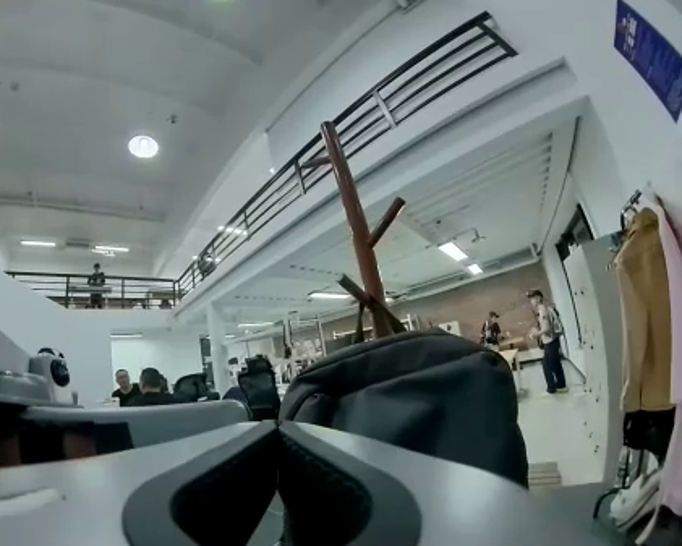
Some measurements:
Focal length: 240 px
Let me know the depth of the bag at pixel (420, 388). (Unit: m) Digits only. 0.255
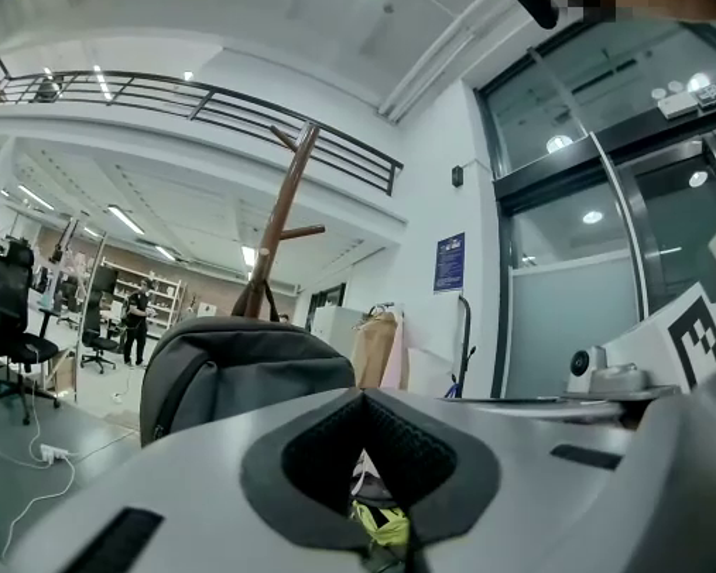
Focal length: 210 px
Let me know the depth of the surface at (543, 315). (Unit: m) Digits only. 1.209
